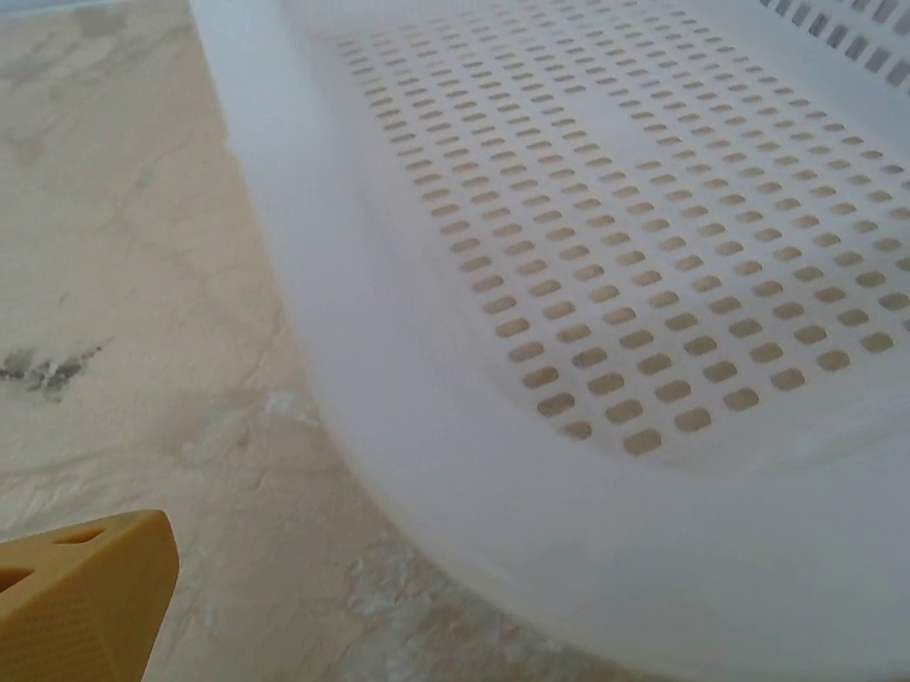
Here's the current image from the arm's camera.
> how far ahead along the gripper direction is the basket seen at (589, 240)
4.9 inches
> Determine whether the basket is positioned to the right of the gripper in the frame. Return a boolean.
true
